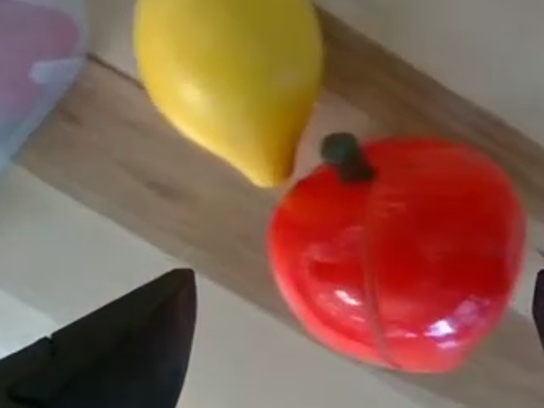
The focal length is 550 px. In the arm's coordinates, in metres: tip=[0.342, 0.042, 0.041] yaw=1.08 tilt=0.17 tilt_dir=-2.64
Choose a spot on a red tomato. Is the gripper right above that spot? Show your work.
Red tomato: at (395, 252)
Going straight down, the gripper lands at: (379, 290)
Offset right in the picture ~ 0.003 m
Offset up in the picture ~ 0.007 m
Picture right, in the arm's axes = (cos(yaw), sin(yaw)) = (cos(1.08), sin(1.08)) = (0.471, 0.882)
Picture up, in the arm's axes = (-sin(yaw), cos(yaw)) = (-0.882, 0.471)
Move = offset right * picture right + offset up * picture up = 0.003 * (0.471, 0.882) + 0.007 * (-0.882, 0.471) = (-0.005, 0.006) m
Target = tip + move = (0.342, 0.042) + (-0.005, 0.006) = (0.337, 0.048) m
Length of the move = sqrt((-0.005)**2 + 0.006**2) = 0.008 m
Lined up (within 0.02 m)? 0.008 < 0.02, so yes
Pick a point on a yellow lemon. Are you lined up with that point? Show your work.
Yellow lemon: at (230, 47)
Going straight down, the gripper lands at: (379, 290)
Offset right in the picture ~ -0.033 m
Offset up in the picture ~ 0.049 m
Picture right, in the arm's axes = (cos(yaw), sin(yaw)) = (cos(1.08), sin(1.08)) = (0.471, 0.882)
Picture up, in the arm's axes = (-sin(yaw), cos(yaw)) = (-0.882, 0.471)
Move = offset right * picture right + offset up * picture up = -0.033 * (0.471, 0.882) + 0.049 * (-0.882, 0.471) = (-0.059, -0.006) m
Target = tip + move = (0.342, 0.042) + (-0.059, -0.006) = (0.283, 0.036) m
Length of the move = sqrt((-0.059)**2 + (-0.006)**2) = 0.059 m
Lined up (within 0.02 m)? 0.059 >= 0.02, so no
